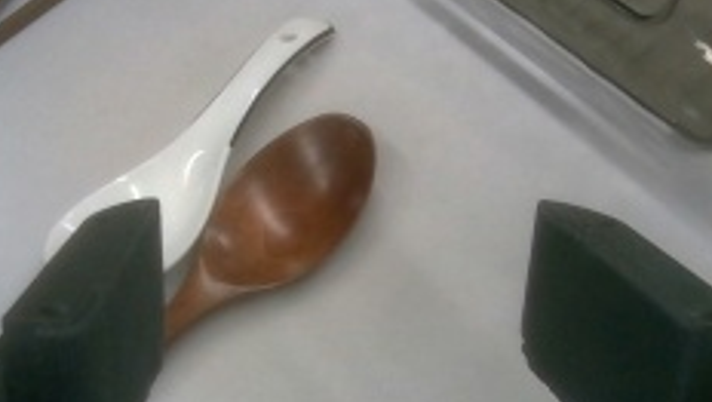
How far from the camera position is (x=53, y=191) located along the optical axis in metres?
0.22

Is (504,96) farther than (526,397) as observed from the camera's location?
Yes

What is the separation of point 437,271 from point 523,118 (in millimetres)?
65

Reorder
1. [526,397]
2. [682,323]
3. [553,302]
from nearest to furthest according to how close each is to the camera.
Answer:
[682,323]
[553,302]
[526,397]

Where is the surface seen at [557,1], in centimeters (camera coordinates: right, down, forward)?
(6.7, -6.7, 23.3)

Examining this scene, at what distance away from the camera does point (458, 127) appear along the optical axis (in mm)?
232

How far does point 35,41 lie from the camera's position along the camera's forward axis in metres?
0.26

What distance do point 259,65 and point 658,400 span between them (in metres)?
0.18

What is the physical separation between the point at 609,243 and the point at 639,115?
161 millimetres

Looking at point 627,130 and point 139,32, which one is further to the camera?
point 139,32

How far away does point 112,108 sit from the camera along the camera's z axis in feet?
0.78

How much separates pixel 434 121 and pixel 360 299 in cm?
7.0

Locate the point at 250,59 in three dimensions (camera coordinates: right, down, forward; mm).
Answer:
(-37, -49, 230)

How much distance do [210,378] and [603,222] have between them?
0.430 feet

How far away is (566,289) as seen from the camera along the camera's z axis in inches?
3.64

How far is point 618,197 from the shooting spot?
0.22 metres

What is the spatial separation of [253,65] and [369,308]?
0.09 meters

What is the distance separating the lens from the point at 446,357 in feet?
0.64

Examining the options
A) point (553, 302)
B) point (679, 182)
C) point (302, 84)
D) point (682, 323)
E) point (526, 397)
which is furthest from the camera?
point (302, 84)

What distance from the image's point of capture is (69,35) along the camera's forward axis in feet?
0.84

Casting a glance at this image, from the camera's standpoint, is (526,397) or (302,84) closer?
(526,397)

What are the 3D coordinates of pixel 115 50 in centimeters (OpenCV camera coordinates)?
(-9.4, -5.9, 25.2)

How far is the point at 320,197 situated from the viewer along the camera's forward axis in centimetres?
19.8
